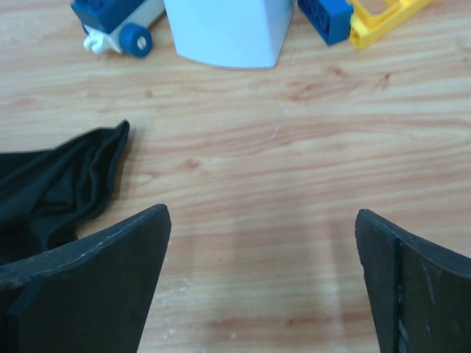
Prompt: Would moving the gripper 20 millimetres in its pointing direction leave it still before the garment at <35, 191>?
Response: Yes

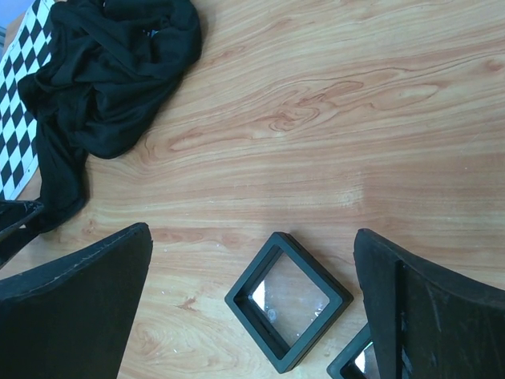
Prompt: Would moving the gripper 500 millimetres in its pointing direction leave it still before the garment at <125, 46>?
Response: No

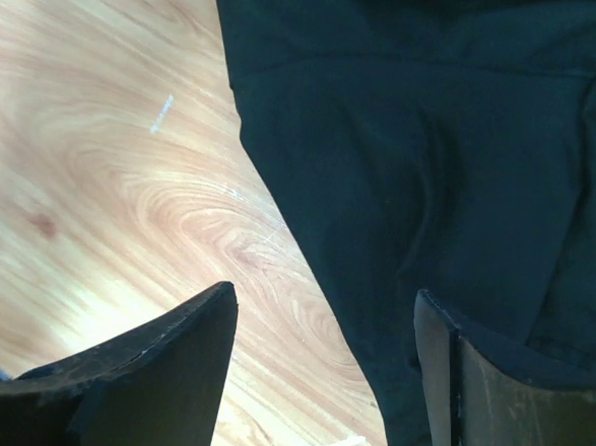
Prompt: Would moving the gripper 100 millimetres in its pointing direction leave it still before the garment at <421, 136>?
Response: No

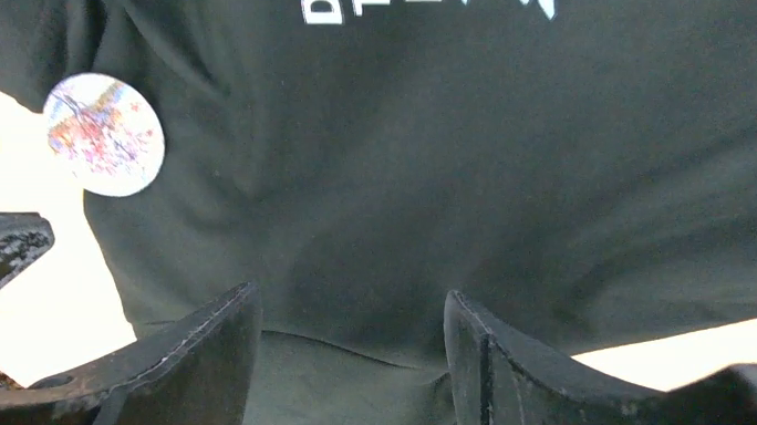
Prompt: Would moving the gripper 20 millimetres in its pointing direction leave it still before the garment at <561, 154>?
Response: Yes

